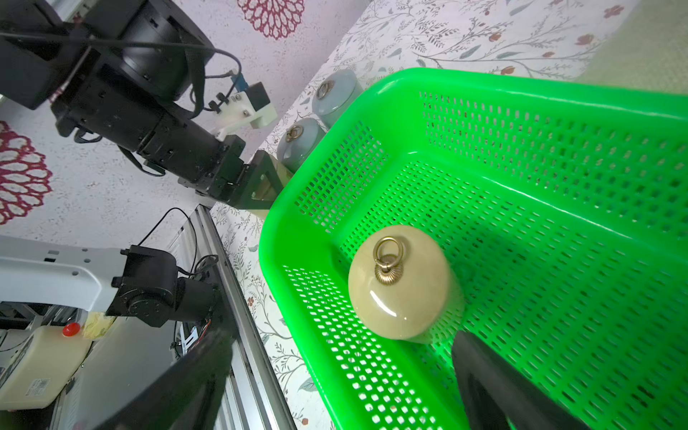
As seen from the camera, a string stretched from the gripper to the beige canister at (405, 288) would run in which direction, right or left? Right.
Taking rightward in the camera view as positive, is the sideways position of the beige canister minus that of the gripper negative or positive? Positive.
